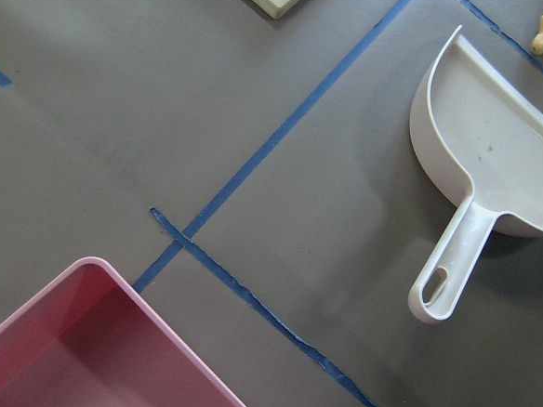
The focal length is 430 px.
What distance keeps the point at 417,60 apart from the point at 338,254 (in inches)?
8.68

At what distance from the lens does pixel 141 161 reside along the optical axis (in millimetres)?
375

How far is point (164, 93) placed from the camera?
39.2 cm

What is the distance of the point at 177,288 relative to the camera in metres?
0.357

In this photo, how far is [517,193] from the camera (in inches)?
16.94

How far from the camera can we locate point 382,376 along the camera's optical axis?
370 millimetres

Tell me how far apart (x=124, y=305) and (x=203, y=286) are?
0.208ft

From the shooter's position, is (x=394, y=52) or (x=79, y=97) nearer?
(x=79, y=97)

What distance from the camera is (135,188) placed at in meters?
0.370

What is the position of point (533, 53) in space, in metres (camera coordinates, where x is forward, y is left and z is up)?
(0.472, -0.288, 0.165)

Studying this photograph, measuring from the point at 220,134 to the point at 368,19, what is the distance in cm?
20.2

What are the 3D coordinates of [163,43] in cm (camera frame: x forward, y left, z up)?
(40.2, 10.0, 14.9)

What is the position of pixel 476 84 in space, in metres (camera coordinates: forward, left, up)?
(0.450, -0.214, 0.125)

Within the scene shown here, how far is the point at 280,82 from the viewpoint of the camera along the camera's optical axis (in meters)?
0.414

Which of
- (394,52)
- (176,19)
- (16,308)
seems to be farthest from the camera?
(394,52)

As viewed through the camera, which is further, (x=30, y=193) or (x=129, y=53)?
(x=129, y=53)

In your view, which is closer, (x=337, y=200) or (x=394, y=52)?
(x=337, y=200)

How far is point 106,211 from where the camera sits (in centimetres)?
36.2

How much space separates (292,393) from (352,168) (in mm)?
205

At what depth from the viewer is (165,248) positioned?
36.3cm

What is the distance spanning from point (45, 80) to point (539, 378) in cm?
51.8

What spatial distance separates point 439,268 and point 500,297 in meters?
0.121

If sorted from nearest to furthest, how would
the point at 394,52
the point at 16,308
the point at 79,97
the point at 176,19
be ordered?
the point at 16,308 → the point at 79,97 → the point at 176,19 → the point at 394,52
